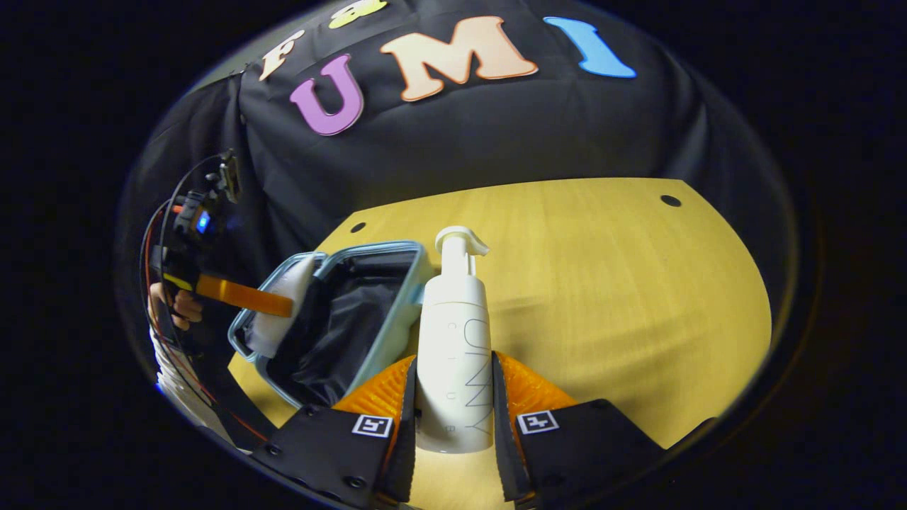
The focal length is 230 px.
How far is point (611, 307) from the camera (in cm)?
23.4
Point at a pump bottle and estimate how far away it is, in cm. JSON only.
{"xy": [454, 353], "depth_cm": 11.1}
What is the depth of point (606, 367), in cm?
17.8
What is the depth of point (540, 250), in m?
0.37
